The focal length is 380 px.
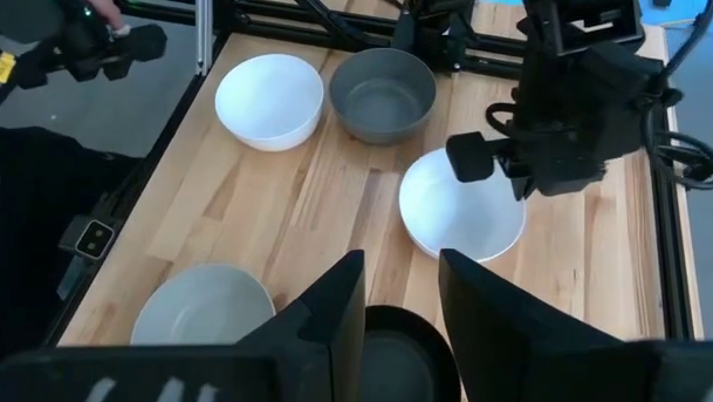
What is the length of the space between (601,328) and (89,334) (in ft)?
2.065

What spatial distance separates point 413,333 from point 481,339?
374 millimetres

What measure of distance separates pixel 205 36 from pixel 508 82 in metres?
0.512

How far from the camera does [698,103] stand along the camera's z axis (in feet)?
5.288

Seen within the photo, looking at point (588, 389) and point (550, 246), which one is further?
point (550, 246)

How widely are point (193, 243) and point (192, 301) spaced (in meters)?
0.085

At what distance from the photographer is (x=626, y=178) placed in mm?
536

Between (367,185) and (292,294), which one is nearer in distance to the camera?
(292,294)

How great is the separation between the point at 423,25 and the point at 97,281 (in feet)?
1.940

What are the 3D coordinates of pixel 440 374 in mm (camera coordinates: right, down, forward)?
(93, 190, 412)

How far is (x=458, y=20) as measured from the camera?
23.05 inches

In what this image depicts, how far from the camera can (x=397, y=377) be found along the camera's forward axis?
1.381ft

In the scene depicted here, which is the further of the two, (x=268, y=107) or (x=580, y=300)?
(x=268, y=107)

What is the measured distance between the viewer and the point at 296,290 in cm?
48.9

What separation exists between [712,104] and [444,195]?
1858mm

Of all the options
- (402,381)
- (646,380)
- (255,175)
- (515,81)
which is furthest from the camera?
(515,81)

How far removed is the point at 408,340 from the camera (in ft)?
1.415

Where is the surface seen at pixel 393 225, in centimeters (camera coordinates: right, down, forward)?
(5.2, 3.4, 52.1)

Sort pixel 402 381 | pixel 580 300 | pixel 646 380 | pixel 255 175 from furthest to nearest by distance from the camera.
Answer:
1. pixel 255 175
2. pixel 580 300
3. pixel 402 381
4. pixel 646 380

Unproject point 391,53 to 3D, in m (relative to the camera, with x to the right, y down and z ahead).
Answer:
(0.055, -0.228, 0.585)

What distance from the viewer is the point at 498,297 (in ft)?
0.240

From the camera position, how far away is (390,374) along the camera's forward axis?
1.387ft

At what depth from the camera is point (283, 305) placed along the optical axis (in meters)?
0.482
